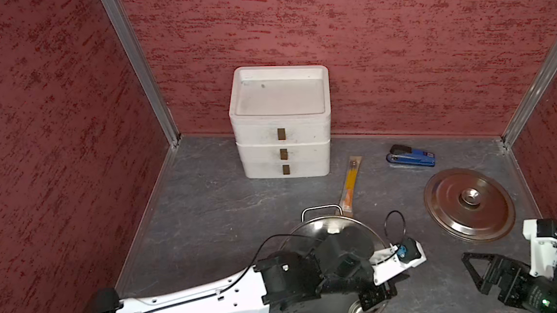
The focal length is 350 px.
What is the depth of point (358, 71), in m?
1.058
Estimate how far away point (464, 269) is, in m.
0.933
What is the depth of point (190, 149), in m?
1.199
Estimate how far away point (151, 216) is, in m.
1.061
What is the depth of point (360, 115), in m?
1.200
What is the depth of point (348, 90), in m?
1.119
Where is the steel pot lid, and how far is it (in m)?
(470, 205), 1.038 m
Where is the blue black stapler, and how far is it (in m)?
(401, 154), 1.186 m
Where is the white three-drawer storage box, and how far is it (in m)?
(280, 117), 0.931 m
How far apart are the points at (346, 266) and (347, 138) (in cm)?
78.5
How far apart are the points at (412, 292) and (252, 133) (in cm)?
59.6
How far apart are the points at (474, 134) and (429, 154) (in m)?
0.258
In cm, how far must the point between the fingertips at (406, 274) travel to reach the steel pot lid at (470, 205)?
48.2
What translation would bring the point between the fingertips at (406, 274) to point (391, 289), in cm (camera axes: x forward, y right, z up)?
-8.4, -4.4, 0.3
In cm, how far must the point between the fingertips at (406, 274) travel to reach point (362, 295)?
10.4
